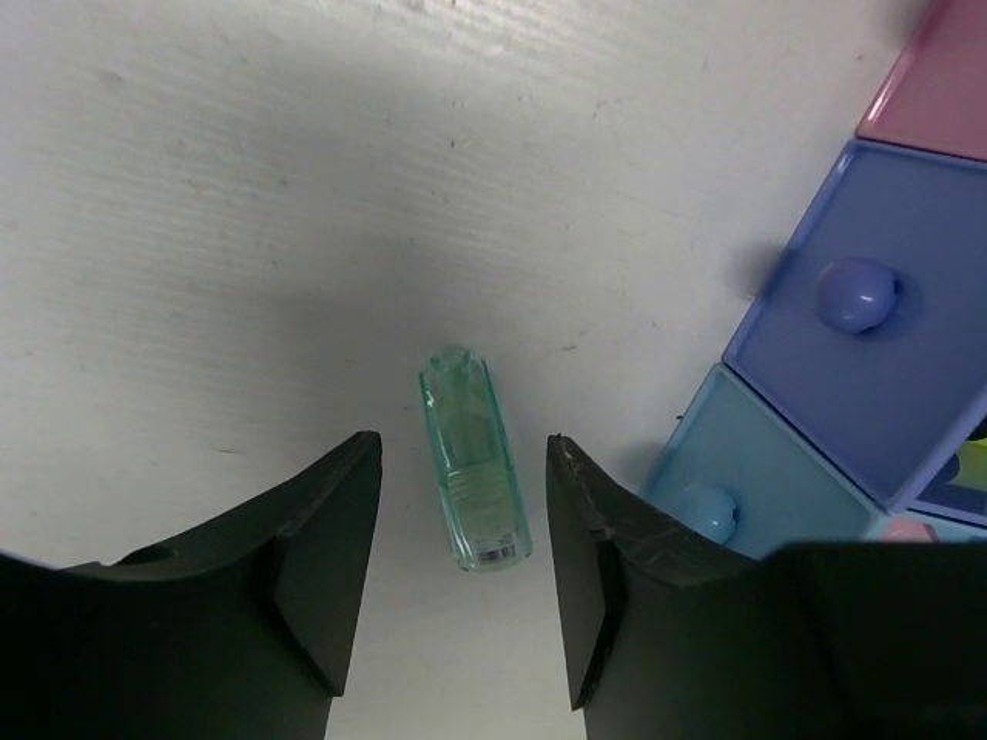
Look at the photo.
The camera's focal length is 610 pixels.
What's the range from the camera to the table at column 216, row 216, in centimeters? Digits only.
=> 15.0
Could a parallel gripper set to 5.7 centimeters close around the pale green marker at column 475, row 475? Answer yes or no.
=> yes
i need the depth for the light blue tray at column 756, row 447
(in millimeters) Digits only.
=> 172
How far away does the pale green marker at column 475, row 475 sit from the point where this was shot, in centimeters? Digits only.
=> 19.0
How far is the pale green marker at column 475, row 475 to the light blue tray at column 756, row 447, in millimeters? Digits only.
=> 83
